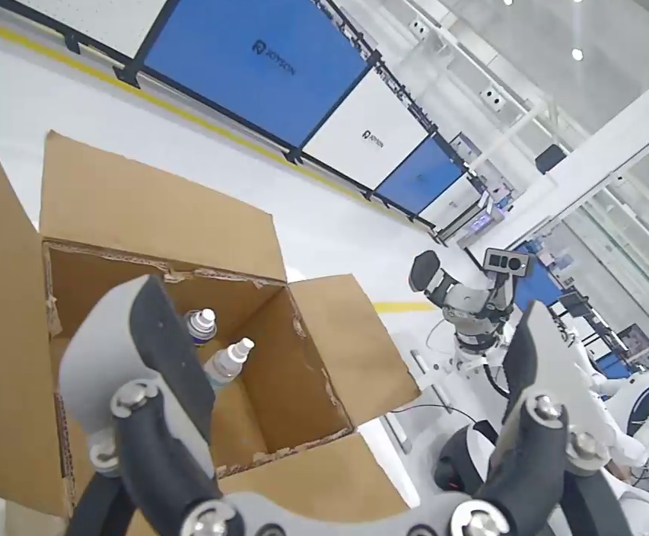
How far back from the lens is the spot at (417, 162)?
~4.39 metres
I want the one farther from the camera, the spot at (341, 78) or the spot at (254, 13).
the spot at (341, 78)
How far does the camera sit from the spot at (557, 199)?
~5.26 metres
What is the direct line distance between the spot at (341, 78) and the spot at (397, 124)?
~0.98 metres
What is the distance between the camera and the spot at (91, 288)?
~0.41 metres
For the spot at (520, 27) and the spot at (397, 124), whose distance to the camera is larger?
the spot at (520, 27)
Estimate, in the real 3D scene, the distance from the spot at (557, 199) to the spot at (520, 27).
~3.21 metres
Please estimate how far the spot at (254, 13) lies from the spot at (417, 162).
~2.60 metres
